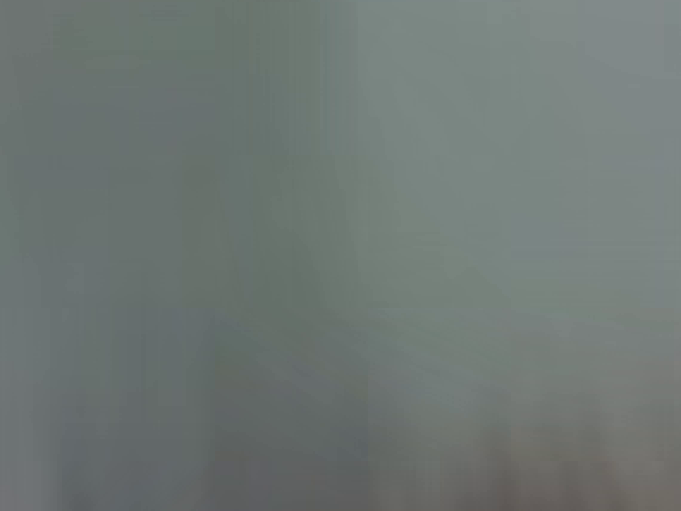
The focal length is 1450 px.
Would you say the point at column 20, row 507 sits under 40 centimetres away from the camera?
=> Yes
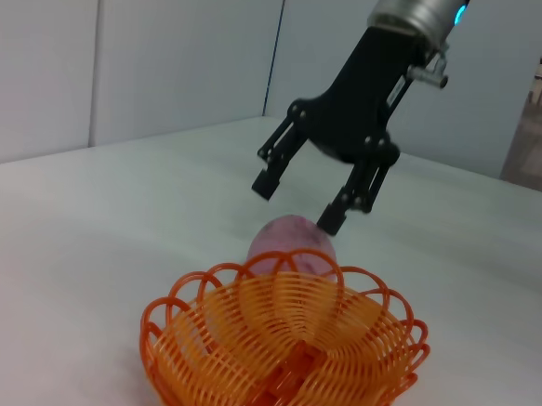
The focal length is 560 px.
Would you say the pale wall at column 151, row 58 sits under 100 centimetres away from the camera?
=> Yes
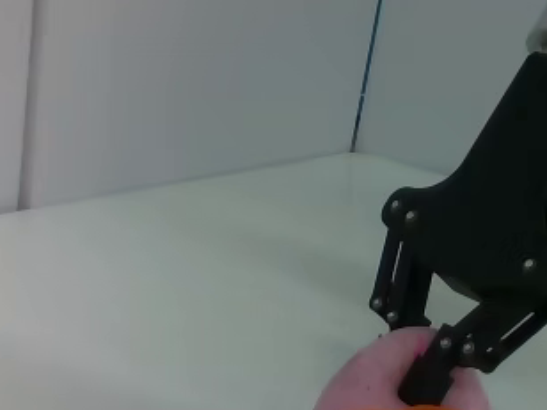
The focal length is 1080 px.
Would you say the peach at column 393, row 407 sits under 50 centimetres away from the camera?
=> Yes
